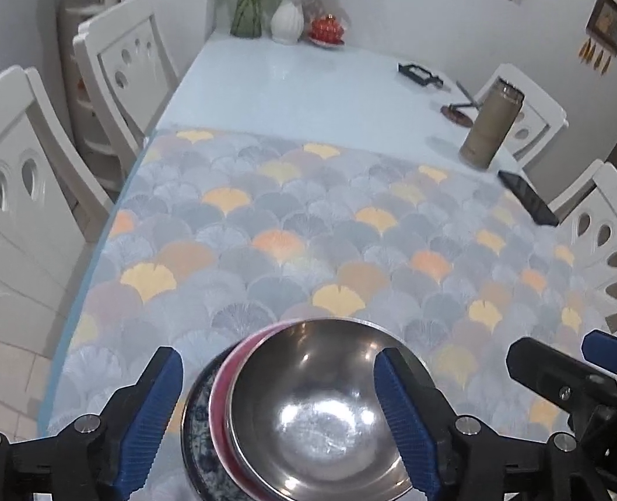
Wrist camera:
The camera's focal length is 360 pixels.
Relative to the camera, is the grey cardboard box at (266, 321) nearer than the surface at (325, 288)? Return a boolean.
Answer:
No grey cardboard box in this image.
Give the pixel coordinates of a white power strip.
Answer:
White power strip not visible.
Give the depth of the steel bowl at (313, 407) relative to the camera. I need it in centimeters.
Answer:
About 19.6 centimetres.
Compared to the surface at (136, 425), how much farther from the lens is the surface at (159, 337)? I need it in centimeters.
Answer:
About 22.0 centimetres.
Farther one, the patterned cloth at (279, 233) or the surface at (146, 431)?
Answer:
The patterned cloth at (279, 233).
